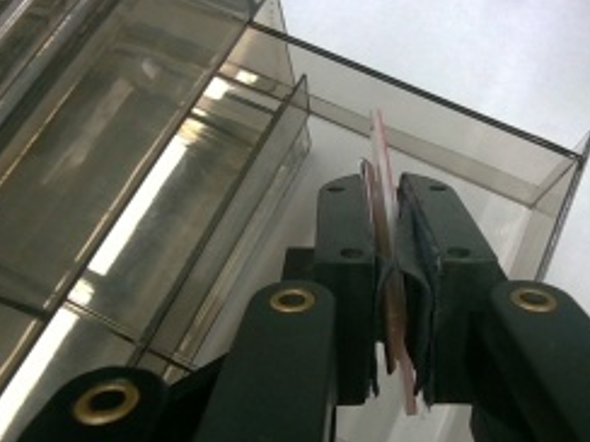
<question>depth of pixel <388, 406>
No need to be exact. Spell it out.</question>
<answer>Fifteen centimetres</answer>
<question>depth of pixel <44, 117>
No need to be exact. Spell it out.</question>
<answer>Eight centimetres</answer>
<question>depth of pixel <508, 18>
No need to be exact. Spell it out.</question>
<answer>Nineteen centimetres</answer>
<question>depth of pixel <209, 428>
No need to be exact. Spell it out.</question>
<answer>Six centimetres</answer>
<question>depth of pixel <400, 71>
No need to be exact. Spell it out.</question>
<answer>Nineteen centimetres</answer>
